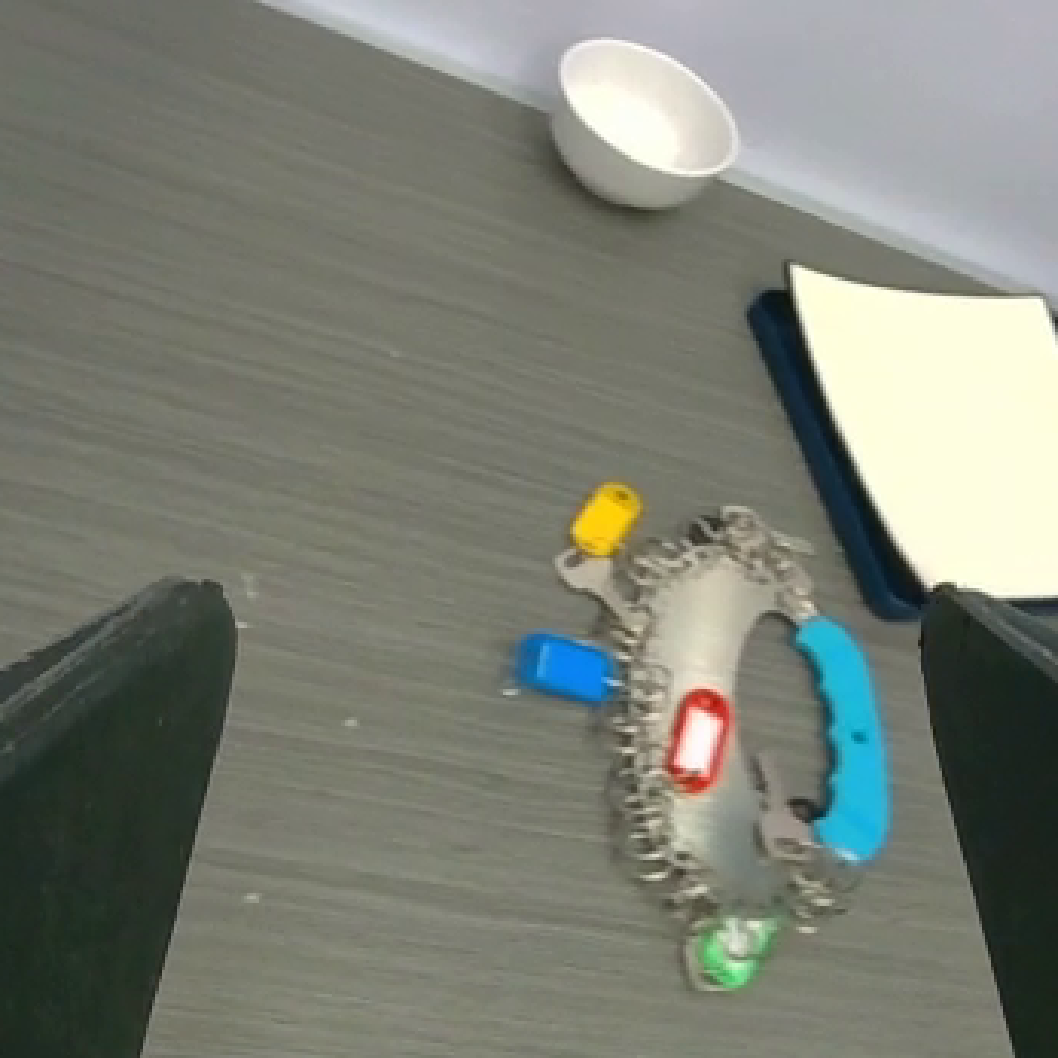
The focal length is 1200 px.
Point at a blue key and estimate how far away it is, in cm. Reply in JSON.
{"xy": [562, 669], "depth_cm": 48.2}
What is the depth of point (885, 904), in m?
0.495
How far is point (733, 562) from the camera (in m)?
0.567
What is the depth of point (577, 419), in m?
0.581
